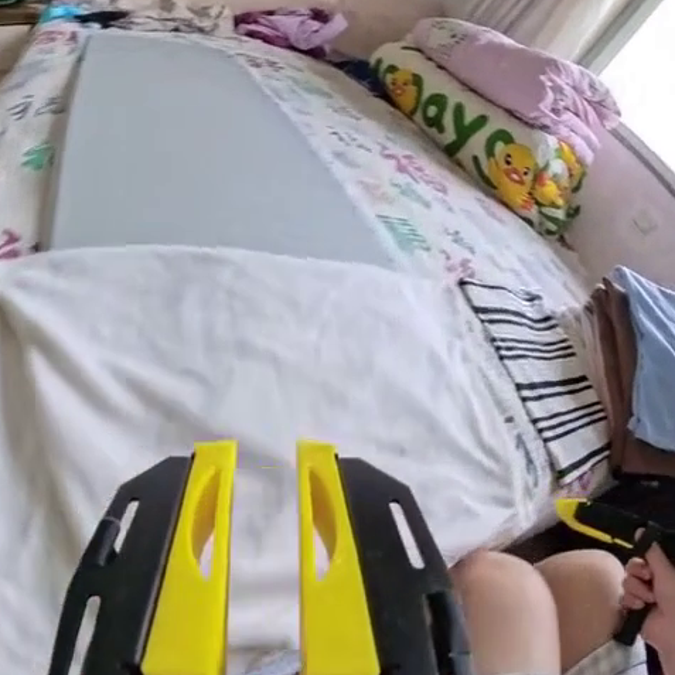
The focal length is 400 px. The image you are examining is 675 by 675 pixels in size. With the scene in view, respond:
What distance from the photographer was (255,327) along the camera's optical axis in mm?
302

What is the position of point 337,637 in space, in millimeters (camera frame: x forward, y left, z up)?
(57, -2, -52)

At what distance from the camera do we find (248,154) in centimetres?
55.0

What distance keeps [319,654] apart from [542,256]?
1234 mm

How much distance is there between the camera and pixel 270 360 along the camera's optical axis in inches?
11.43

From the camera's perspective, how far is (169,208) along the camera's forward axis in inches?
15.25

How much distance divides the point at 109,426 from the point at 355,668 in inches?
8.41

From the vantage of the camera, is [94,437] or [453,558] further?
[453,558]

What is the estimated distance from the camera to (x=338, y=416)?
285 millimetres

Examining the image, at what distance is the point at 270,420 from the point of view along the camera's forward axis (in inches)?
10.27

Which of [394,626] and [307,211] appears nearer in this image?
[394,626]

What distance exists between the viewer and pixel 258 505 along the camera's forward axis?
22.2 cm

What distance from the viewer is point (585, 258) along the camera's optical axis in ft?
4.54

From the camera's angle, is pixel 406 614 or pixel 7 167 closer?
pixel 406 614

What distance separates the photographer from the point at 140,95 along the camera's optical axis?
0.57 m

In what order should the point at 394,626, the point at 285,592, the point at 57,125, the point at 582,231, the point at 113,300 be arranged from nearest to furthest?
the point at 394,626 < the point at 285,592 < the point at 113,300 < the point at 57,125 < the point at 582,231

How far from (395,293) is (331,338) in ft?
0.41

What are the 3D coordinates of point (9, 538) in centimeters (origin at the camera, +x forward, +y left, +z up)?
(14.4, 17.5, -10.0)

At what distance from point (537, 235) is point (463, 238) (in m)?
0.66

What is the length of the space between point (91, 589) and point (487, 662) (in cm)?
28.6

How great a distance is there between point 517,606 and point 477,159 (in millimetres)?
1225

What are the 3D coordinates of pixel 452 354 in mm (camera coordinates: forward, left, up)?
(416, -121, -15)

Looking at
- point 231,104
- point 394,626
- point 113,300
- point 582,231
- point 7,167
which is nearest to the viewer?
point 394,626
